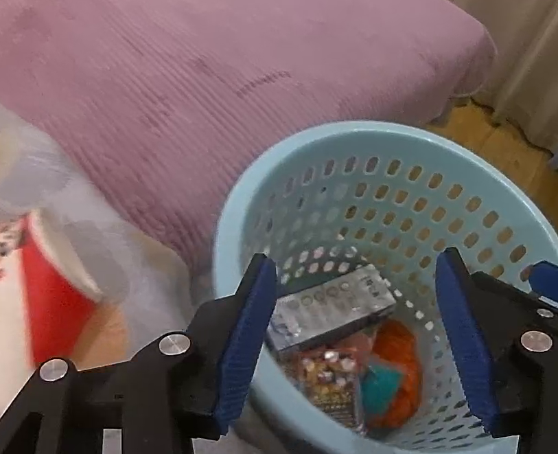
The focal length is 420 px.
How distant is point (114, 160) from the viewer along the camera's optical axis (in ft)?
1.529

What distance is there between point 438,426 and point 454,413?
0.067ft

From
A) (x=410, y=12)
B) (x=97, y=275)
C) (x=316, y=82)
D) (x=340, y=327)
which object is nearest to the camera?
(x=97, y=275)

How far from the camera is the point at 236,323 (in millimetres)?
99

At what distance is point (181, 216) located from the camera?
452 millimetres

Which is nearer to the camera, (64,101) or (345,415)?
(345,415)

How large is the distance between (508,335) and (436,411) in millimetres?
339

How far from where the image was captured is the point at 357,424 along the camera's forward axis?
0.344 meters

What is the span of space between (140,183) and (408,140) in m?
0.293

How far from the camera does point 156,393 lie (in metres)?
0.076

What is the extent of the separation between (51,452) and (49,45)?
663mm

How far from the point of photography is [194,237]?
44.8cm

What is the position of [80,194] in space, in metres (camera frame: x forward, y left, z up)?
(0.218, 0.111, 0.014)

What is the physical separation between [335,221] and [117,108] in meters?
0.324

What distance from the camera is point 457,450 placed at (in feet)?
0.628

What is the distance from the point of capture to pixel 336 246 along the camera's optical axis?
430 millimetres

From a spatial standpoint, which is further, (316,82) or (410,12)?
(410,12)

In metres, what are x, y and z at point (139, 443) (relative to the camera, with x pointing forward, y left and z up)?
(0.065, 0.026, -0.038)

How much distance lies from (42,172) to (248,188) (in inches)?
5.02

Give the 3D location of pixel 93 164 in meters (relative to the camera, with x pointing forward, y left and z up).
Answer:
(0.456, 0.219, 0.064)

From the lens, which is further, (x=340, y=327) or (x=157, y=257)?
(x=340, y=327)

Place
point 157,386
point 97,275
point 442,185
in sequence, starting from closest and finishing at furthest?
point 157,386, point 97,275, point 442,185

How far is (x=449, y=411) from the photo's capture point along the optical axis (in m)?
0.334
